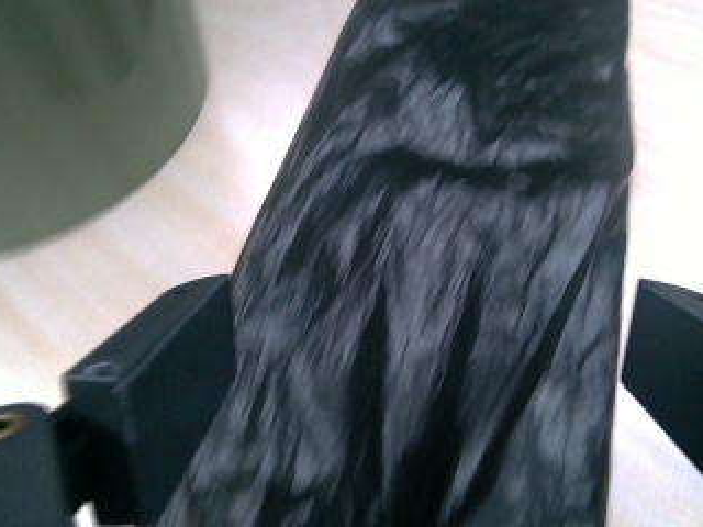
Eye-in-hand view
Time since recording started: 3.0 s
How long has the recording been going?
3.0 seconds
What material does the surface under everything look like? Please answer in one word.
Wood
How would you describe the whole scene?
A long, crinkled black item that looks like fabric or thin plastic stretches across a pale, wood-like surface. Dark gripper fingers come in from the left and right edges. Part of a smooth, dull green rounded object is visible in the upper left corner, and the image is a bit blurry.
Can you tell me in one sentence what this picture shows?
A wrinkled, slightly shiny black piece of material lies between two dark gripper fingers on a pale surface, with part of a green rounded object at the upper left.
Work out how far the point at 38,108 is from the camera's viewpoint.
~0.133 m
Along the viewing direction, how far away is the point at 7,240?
~0.160 m
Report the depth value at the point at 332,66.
~0.206 m
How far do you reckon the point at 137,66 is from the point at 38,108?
~0.031 m
